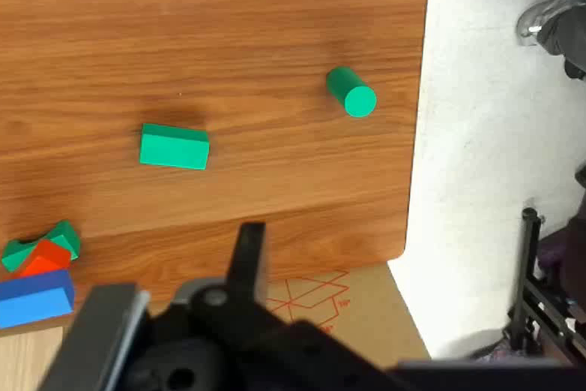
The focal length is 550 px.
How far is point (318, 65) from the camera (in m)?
0.52
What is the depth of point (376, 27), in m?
0.52
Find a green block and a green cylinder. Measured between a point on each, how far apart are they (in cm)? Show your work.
Green block: at (174, 145), depth ≈ 49.7 cm
Green cylinder: at (351, 89), depth ≈ 49.0 cm
Difference in the image plane ≈ 16.7 cm
Depth difference = 49.7 − 49.0 = 0.7 cm
Total distance = √(difference in the image plane² + depth difference²) = √(16.7² + 0.7²) = 16.7 cm
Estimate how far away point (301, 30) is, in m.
0.50
